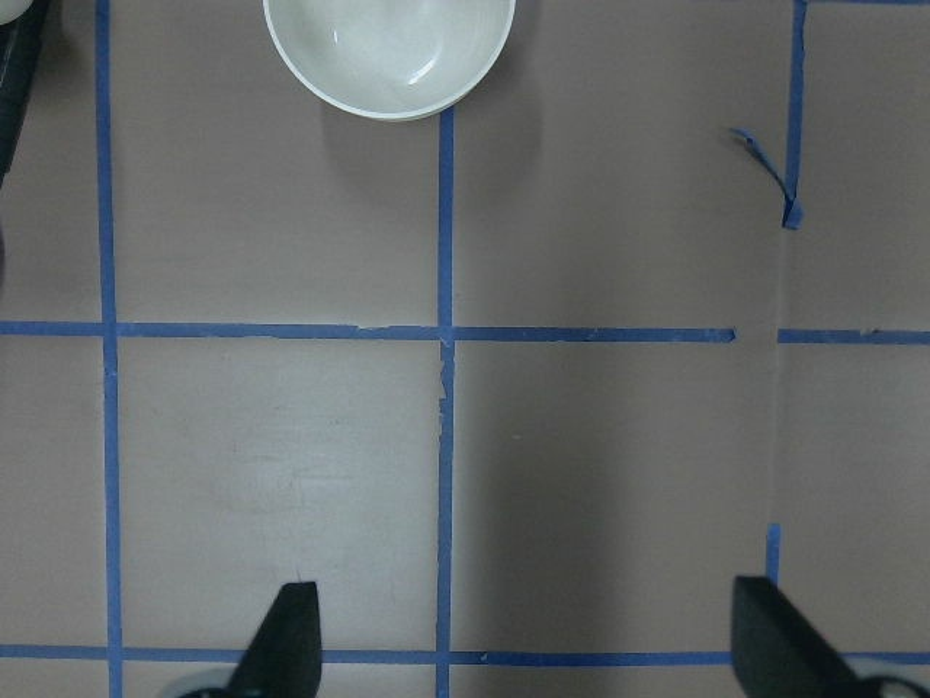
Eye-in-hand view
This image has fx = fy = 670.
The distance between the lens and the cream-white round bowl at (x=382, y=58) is forty-six centimetres.
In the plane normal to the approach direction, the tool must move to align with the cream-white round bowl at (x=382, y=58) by seven centimetres left and twenty-two centimetres up.
